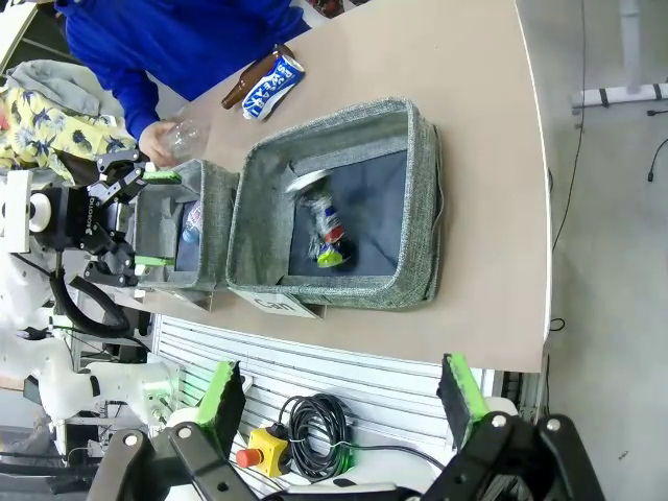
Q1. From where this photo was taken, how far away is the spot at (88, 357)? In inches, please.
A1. 81.6 inches

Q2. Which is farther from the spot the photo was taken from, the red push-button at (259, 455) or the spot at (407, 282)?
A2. The red push-button at (259, 455)

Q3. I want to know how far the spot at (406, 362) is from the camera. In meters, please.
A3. 0.563 meters

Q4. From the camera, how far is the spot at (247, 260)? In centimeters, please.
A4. 54.6 centimeters

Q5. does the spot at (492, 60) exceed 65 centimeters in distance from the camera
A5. Nope

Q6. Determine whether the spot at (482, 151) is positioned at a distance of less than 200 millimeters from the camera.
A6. Nope

